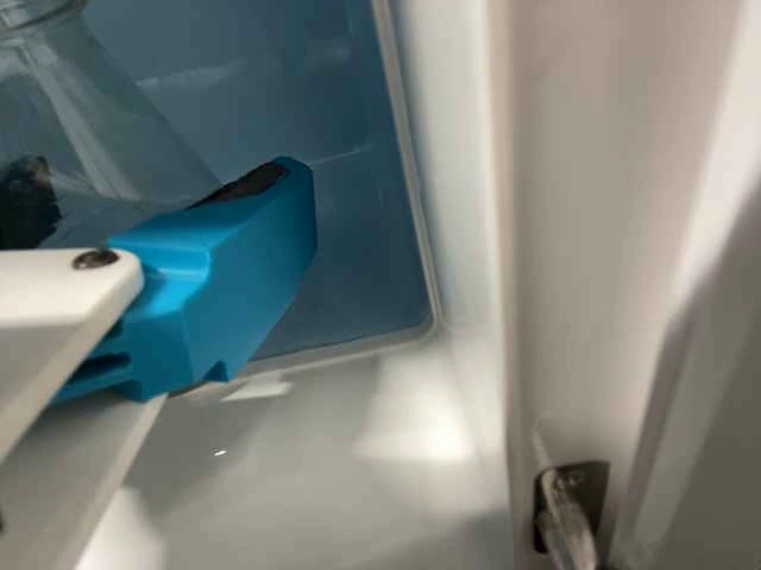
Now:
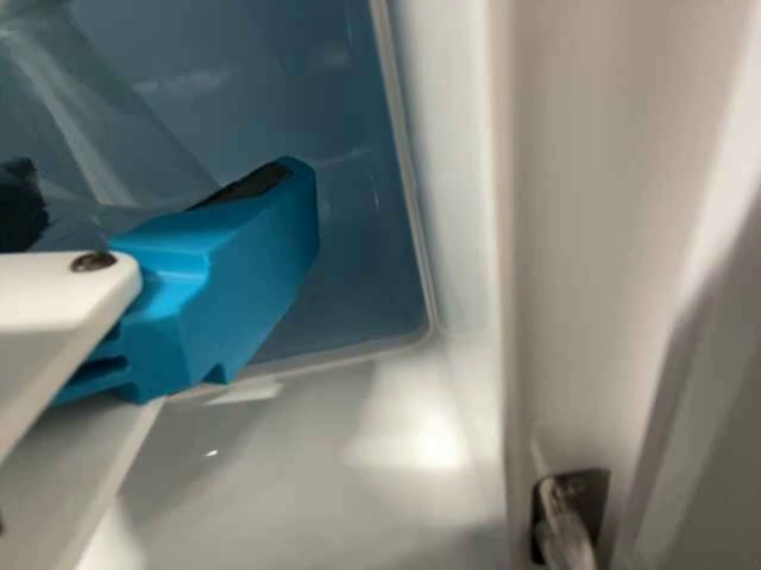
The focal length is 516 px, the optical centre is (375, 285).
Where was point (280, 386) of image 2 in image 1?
[285, 382]
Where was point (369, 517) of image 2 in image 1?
[375, 508]
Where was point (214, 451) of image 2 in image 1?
[223, 450]
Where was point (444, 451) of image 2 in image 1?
[448, 443]
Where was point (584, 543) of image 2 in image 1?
[585, 532]
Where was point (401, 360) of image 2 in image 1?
[404, 354]
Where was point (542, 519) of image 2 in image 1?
[544, 509]
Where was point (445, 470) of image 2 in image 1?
[449, 461]
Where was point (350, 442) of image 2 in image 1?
[355, 435]
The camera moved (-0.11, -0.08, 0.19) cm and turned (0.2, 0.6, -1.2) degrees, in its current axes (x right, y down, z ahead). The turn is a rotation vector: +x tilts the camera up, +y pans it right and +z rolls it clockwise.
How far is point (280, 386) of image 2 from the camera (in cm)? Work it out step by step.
Match in image 1: (285, 382)
Lens distortion: small
Corrected for the turn = (285, 382) rotated by (-0.2, -0.6, 1.2) degrees = (277, 382)
Disparity in y = 382 - 386 = -4 px, too small to triangulate
Depth by eye ~ 16.1 cm
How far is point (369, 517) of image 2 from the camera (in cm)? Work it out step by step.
Match in image 1: (375, 508)
Lens distortion: small
Corrected for the turn = (375, 508) rotated by (-0.2, -0.6, 1.2) degrees = (365, 510)
Disparity in y = 510 - 517 = -7 px, too small to triangulate
Depth by eye ~ 12.9 cm
